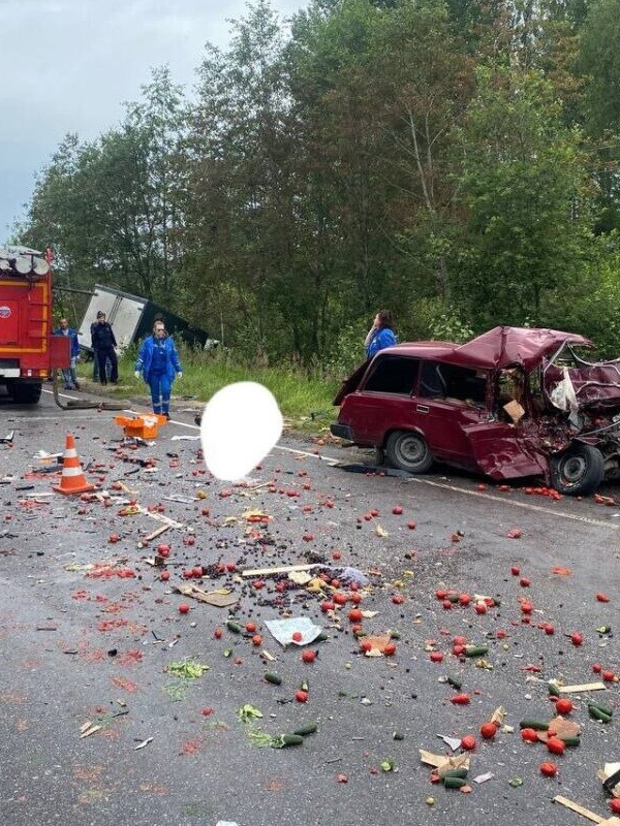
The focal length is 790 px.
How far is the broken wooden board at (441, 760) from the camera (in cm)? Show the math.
Edge pixels: (419, 759), (469, 764)
Actual size ~ 23.0 cm
Size in the image = sqrt((469 - 419)**2 + (764 - 759)**2) = 50 px
Distance = focal length * actual size / size in the image = 790 * 23.0 / 50 = 363.4 cm
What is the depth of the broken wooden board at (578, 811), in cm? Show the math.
Edge pixels: (555, 795), (600, 823)
Actual size ~ 21.9 cm
Size in the image = sqrt((600 - 555)**2 + (823 - 795)**2) = 53 px
Distance = focal length * actual size / size in the image = 790 * 21.9 / 53 = 326.4 cm
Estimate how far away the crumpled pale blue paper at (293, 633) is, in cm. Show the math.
Edge pixels: (269, 633), (321, 627)
Actual size ~ 33.9 cm
Size in the image = sqrt((321 - 269)**2 + (633 - 627)**2) = 52 px
Distance = focal length * actual size / size in the image = 790 * 33.9 / 52 = 515.0 cm
